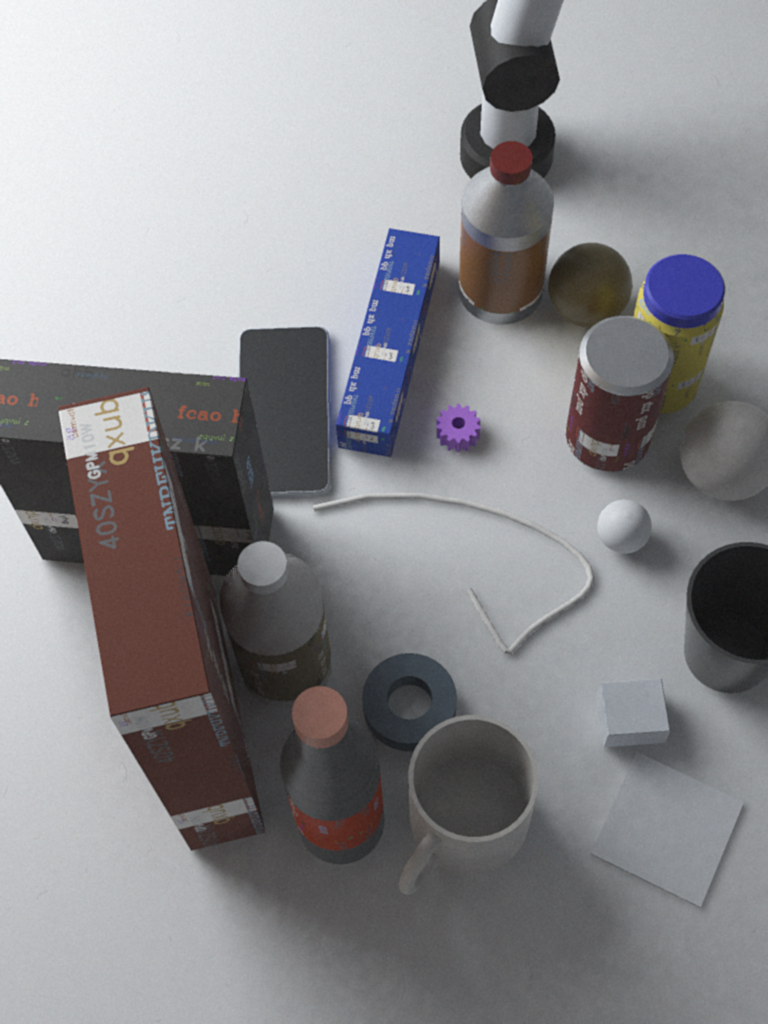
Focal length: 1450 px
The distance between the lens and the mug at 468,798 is 1.000 m.
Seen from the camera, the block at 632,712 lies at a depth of 1.001 m.
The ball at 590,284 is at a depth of 1.120 m.
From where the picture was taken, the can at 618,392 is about 1.009 m away.
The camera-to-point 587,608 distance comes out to 1.065 m.
